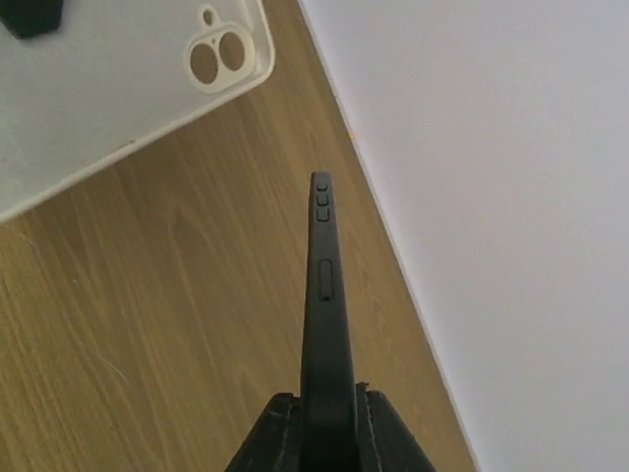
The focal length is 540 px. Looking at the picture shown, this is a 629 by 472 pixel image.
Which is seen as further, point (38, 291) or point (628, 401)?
point (628, 401)

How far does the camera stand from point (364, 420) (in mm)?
78

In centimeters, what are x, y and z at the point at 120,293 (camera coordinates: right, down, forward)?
(-10.5, 3.1, 29.1)

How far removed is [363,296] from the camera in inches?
18.02

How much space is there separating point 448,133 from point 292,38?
0.164 meters

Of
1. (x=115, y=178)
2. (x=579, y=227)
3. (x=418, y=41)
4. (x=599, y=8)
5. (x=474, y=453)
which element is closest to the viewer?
(x=115, y=178)

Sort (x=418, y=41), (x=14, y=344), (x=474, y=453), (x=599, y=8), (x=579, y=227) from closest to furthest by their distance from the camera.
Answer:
(x=14, y=344), (x=599, y=8), (x=579, y=227), (x=418, y=41), (x=474, y=453)

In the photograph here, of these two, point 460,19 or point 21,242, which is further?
point 460,19

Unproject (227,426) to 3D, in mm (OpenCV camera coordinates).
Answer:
(-52, 114, 320)

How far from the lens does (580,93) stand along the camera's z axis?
41.2cm

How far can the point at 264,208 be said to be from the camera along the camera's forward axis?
1.293 ft

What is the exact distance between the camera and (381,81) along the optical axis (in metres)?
0.507

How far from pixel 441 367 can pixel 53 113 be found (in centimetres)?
47.3

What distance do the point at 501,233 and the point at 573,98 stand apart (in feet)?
0.426

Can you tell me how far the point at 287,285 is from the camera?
390mm

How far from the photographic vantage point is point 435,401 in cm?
50.1

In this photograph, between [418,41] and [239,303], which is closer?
[239,303]

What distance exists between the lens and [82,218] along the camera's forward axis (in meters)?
0.285

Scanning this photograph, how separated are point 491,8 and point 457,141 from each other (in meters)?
0.112

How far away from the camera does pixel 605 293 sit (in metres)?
0.444

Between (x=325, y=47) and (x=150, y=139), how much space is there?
361 mm

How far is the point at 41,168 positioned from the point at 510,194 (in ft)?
1.285

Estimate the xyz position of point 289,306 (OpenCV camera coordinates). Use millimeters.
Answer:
(-18, 51, 388)
